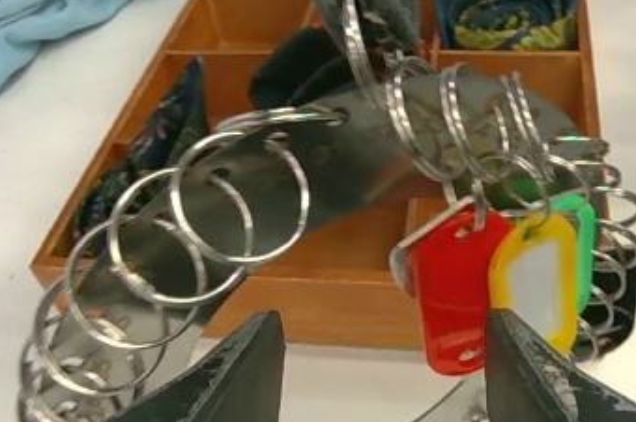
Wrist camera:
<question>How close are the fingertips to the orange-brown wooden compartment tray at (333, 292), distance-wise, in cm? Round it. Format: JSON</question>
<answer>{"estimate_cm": 17}</answer>
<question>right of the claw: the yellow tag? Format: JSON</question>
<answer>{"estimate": true}</answer>
